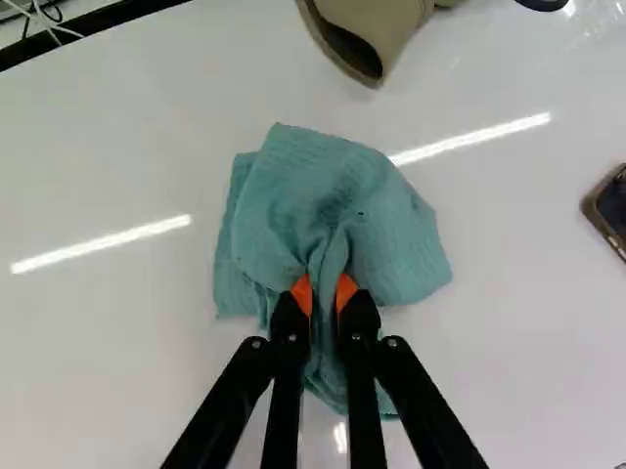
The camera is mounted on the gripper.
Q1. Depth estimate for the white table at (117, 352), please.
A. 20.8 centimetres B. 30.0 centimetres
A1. A

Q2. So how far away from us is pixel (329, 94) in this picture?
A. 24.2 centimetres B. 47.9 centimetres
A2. A

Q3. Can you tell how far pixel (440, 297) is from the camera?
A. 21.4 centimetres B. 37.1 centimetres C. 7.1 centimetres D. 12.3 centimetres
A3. A

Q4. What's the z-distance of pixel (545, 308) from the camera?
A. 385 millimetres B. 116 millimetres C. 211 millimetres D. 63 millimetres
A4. C

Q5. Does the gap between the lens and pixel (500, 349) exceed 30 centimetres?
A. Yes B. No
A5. B

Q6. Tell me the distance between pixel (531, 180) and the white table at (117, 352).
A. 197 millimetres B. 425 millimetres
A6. B

